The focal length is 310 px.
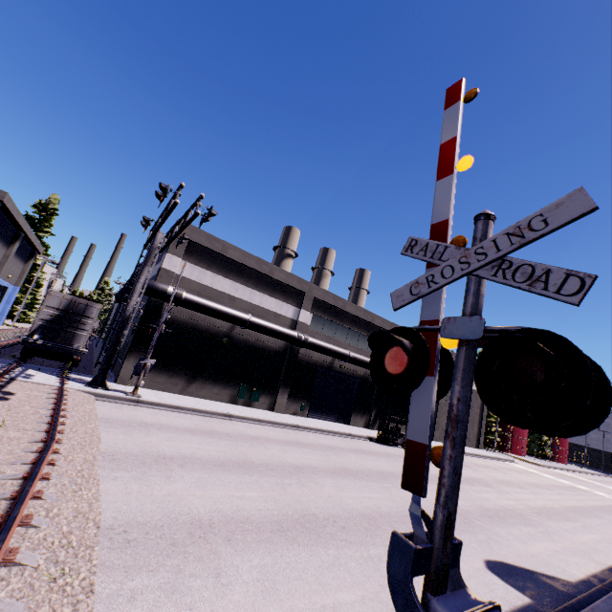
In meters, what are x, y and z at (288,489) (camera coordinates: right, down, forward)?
(-0.54, 5.58, 9.33)

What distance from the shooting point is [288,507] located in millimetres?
8047

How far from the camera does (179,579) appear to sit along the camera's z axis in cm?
455

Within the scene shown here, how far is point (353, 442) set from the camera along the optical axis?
21.3 metres

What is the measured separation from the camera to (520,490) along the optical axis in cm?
1997

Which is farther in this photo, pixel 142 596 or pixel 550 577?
pixel 550 577

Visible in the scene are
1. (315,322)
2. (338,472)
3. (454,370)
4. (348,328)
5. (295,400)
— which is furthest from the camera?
(348,328)

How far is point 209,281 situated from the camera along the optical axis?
2155 cm

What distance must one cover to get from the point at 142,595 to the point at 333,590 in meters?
3.05

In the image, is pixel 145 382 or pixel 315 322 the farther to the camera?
pixel 315 322

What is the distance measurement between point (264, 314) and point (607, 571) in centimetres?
2059

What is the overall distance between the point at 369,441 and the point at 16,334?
35.6 metres

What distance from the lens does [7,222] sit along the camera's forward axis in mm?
27859

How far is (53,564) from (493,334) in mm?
6159

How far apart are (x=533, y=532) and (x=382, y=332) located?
14.1 metres

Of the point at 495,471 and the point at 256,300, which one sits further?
the point at 495,471

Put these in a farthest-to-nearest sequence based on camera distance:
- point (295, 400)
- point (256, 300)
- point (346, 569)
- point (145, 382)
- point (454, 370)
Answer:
point (295, 400), point (256, 300), point (145, 382), point (346, 569), point (454, 370)

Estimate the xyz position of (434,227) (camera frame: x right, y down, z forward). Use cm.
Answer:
(160, -98, 379)

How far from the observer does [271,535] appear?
6.43 meters

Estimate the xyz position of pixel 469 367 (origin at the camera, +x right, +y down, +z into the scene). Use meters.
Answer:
(1.54, 0.58, 2.87)

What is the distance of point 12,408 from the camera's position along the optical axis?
375 inches

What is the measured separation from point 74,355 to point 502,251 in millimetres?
20002

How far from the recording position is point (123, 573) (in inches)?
173
